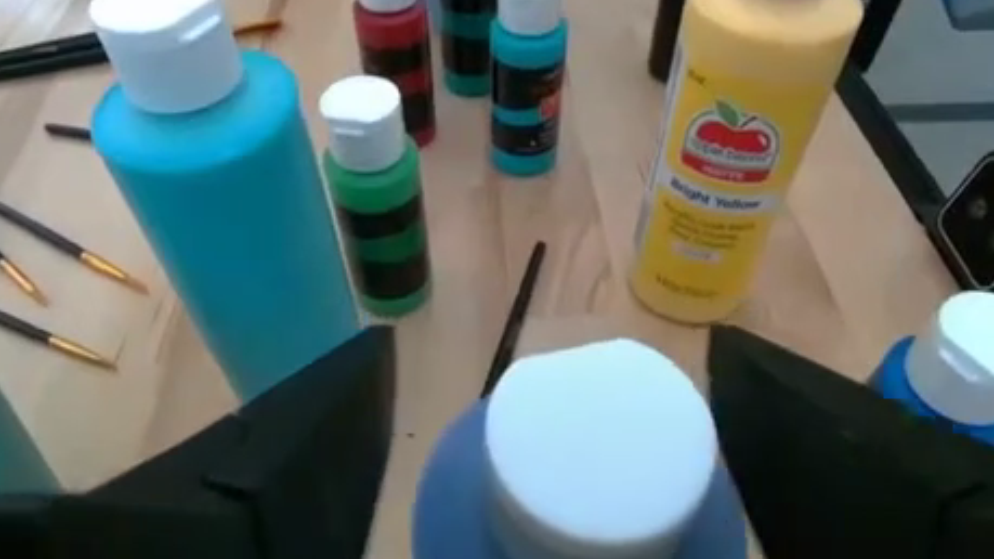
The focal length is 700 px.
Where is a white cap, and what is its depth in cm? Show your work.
Location: (165, 35)
Edges: (110, 61), (226, 20)
Span in pixels = sqrt((226 - 110)^2 + (61 - 20)^2) = 123 px
Physical span: about 2.6 cm
Depth = focal length * physical span / span in pixels = 700 * 2.6 / 123 = 14.8 cm
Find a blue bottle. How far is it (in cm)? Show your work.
Location: (198, 135)
Edges: (137, 216), (301, 123)
Span in pixels = sqrt((301 - 137)^2 + (216 - 123)^2) = 189 px
Physical span: about 4.6 cm
Depth = focal length * physical span / span in pixels = 700 * 4.6 / 189 = 17.0 cm
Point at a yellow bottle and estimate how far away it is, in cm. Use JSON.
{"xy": [772, 14], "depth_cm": 19.3}
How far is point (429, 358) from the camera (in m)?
0.279
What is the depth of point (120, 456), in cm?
25.3
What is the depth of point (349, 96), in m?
0.231
